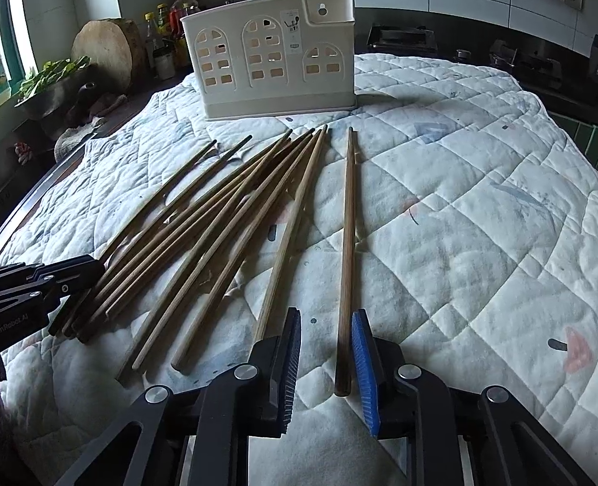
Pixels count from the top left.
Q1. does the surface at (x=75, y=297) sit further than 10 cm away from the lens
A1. yes

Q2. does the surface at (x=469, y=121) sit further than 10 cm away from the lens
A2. yes

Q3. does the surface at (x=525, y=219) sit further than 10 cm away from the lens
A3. yes

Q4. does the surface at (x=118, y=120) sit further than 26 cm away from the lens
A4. yes

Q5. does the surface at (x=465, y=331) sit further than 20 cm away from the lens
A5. no

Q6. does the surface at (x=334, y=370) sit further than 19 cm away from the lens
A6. no

